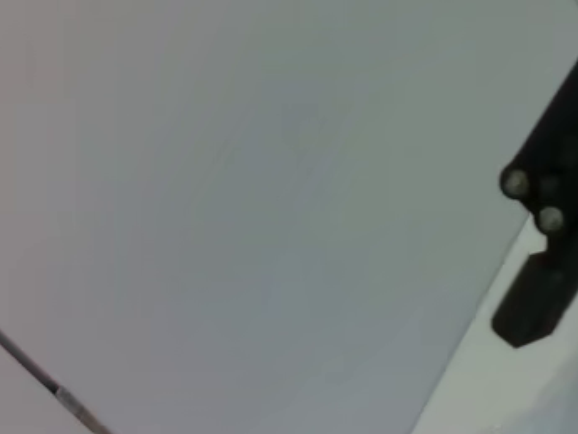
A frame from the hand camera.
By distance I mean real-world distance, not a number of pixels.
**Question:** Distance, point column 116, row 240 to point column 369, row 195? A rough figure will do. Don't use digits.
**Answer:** One hundred thirty-two millimetres

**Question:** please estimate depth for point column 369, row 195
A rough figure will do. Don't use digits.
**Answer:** Four hundred seventy-two millimetres

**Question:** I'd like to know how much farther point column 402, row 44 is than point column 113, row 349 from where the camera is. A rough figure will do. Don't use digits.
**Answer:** Ninety-nine millimetres

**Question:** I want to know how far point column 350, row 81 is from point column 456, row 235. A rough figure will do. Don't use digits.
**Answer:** One hundred one millimetres

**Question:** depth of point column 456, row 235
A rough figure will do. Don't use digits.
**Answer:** Five hundred ten millimetres

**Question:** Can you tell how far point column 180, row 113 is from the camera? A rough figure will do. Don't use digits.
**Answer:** Four hundred seven millimetres

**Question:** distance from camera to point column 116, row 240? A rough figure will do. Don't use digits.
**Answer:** Three hundred eighty-nine millimetres

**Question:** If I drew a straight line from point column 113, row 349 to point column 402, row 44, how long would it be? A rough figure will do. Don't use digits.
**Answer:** Two hundred four millimetres

